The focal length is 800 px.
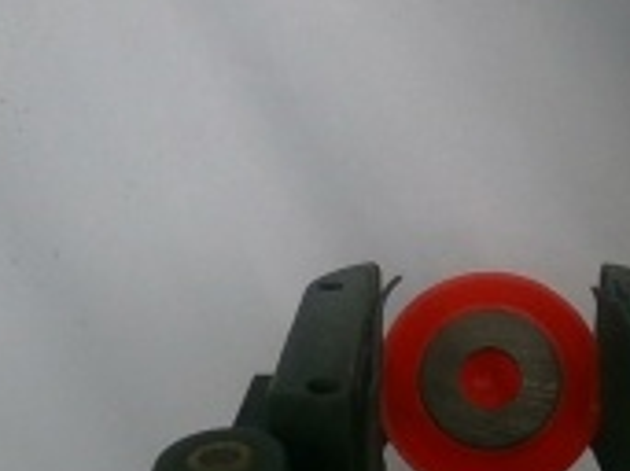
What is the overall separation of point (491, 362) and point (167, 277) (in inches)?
2.99

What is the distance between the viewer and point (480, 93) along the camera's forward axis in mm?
145

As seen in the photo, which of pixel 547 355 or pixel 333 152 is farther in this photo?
pixel 333 152

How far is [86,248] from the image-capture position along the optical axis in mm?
154

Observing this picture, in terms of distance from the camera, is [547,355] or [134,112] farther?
[134,112]

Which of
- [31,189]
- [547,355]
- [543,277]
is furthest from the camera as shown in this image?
[31,189]

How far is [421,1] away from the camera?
0.150 meters

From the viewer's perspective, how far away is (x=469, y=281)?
9.7 centimetres

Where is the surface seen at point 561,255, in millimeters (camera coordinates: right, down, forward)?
(44, 3, 137)

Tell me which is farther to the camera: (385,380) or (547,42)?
(547,42)

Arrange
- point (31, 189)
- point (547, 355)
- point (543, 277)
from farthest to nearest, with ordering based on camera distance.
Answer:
point (31, 189) > point (543, 277) > point (547, 355)

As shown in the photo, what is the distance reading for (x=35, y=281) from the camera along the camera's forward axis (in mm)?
155

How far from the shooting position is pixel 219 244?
150 millimetres

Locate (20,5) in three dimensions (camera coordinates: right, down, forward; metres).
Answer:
(-0.054, -0.043, 0.164)

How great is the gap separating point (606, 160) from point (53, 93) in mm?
102

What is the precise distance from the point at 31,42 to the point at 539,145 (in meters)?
0.097

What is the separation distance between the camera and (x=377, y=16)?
0.151 m

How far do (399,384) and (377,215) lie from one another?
54 mm

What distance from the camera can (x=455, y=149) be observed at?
14.4 cm

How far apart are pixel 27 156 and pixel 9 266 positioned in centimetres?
2.1

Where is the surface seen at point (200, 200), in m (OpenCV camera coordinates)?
(-0.020, -0.006, 0.152)

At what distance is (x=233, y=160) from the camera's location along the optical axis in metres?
0.152

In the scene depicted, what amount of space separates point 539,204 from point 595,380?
5.5cm
